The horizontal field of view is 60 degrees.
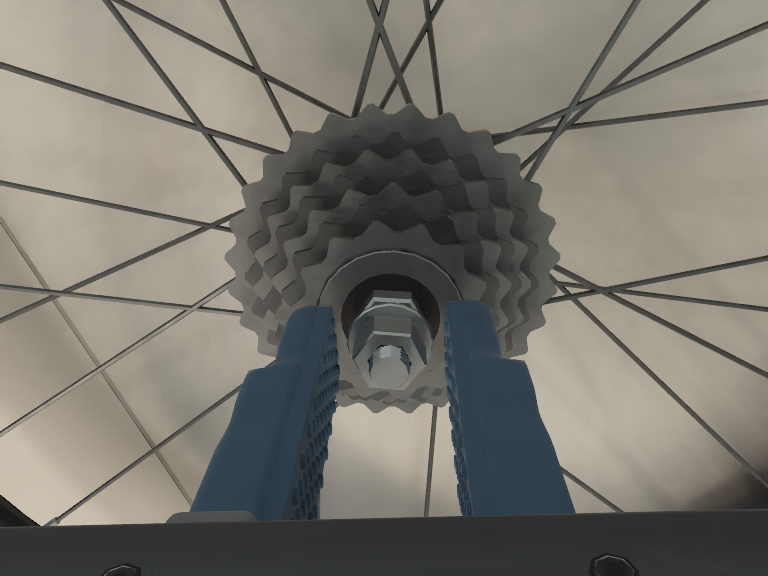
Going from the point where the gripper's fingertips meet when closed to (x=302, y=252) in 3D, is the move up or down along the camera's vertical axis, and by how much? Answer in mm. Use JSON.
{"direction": "up", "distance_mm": 22}

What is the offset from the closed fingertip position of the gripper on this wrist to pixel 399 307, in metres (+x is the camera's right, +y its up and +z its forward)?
(0.002, 0.008, -0.006)

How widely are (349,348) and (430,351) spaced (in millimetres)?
20

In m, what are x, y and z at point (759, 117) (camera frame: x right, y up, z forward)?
(0.151, 0.068, 0.268)

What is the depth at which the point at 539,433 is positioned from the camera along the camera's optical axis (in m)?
0.108

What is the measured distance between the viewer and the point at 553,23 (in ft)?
0.905

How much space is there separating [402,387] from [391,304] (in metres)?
0.020

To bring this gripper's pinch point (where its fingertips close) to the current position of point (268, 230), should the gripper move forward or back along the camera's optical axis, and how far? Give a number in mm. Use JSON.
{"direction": "forward", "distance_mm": 27}

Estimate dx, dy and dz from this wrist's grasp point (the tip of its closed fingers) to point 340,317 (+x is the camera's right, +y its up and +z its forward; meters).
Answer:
(-0.013, 0.005, 0.010)

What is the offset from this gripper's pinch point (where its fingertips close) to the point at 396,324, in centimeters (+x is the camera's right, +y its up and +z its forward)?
(0.1, 0.4, -0.9)

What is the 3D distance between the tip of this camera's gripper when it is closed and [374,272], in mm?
18

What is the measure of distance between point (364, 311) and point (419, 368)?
0.062 feet

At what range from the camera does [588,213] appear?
0.962 feet

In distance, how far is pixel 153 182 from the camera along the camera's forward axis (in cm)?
33.7

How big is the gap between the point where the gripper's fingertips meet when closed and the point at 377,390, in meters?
0.026

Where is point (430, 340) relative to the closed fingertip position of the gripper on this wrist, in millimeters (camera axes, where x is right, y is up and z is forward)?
(10, 0, -2)

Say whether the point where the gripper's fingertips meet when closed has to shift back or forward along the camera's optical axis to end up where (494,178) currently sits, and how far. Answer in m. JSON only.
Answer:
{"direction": "forward", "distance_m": 0.021}

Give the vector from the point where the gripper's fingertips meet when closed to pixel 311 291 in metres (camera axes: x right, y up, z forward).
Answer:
(-0.020, 0.012, 0.009)

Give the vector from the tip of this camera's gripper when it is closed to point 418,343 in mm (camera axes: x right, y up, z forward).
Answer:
(6, 0, -9)

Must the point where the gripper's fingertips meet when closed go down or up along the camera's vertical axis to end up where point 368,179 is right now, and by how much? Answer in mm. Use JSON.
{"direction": "up", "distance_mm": 41}
